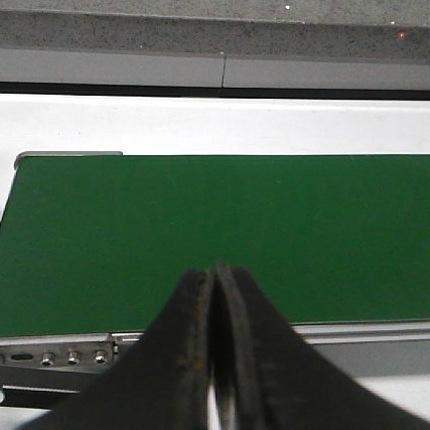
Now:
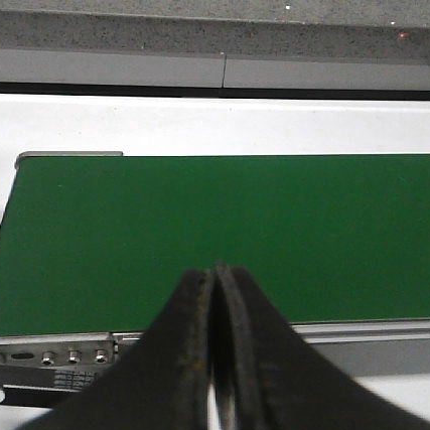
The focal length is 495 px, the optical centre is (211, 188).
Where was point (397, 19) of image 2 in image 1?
[397, 19]
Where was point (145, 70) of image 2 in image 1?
[145, 70]
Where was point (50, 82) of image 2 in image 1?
[50, 81]
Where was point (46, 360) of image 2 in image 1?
[46, 360]
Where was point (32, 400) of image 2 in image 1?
[31, 401]
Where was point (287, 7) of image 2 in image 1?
[287, 7]
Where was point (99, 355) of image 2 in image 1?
[98, 356]
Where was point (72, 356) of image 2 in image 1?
[71, 357]
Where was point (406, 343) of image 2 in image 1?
[406, 344]
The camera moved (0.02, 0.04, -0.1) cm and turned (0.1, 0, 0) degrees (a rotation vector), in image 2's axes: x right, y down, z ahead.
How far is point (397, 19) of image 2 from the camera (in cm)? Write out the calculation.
Same point in image 1: (397, 19)
Lens distortion: small
Without the rotation = (397, 19) rotated by (-0.1, 0, 0) degrees = (397, 20)
Disparity in y = 20 − 19 = 1 px, too small to triangulate
Estimated depth ≈ 54.0 cm
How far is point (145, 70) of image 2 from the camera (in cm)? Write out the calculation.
Same point in image 1: (145, 70)
Lens distortion: small
Without the rotation = (145, 70) rotated by (-0.1, 0, 0) degrees = (145, 71)
Disparity in y = 71 − 70 = 1 px, too small to triangulate
Estimated depth ≈ 54.6 cm
